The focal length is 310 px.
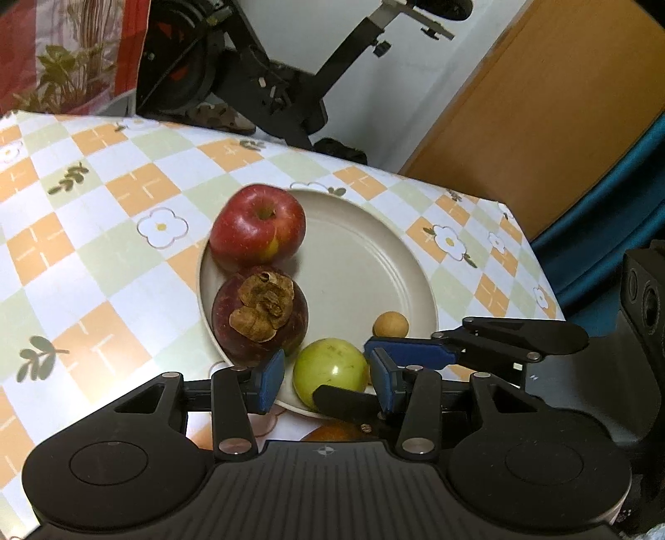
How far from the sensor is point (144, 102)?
799 mm

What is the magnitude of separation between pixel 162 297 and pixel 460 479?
19.1cm

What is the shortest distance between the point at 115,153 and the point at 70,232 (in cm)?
9.9

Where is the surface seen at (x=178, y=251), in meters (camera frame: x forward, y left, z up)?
(0.202, 0.107, 0.020)

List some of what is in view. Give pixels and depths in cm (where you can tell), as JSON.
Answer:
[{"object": "green fruit", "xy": [330, 371], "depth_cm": 16.0}, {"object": "dark mangosteen", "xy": [260, 314], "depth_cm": 14.8}, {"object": "small tan round fruit", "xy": [391, 324], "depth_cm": 21.5}, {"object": "orange fruit", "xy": [333, 435]}, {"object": "checkered tablecloth", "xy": [82, 232], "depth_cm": 17.5}, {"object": "beige plate", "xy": [365, 266], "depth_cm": 25.6}]

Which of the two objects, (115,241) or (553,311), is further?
(553,311)

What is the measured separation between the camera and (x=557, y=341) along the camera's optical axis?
0.158 metres

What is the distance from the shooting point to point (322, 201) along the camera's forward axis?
10.11 inches

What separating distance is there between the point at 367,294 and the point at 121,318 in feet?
0.587

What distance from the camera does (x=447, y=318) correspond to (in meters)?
0.274

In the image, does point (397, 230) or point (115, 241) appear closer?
point (115, 241)

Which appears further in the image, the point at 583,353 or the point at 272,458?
the point at 583,353

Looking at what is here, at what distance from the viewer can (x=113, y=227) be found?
188mm

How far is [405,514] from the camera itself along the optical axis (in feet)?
0.127

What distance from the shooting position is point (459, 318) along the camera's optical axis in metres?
0.281

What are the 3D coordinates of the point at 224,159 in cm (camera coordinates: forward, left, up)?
(27.0, 10.1, 11.6)

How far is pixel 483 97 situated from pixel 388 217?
281 mm

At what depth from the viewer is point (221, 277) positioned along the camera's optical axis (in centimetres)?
19.7
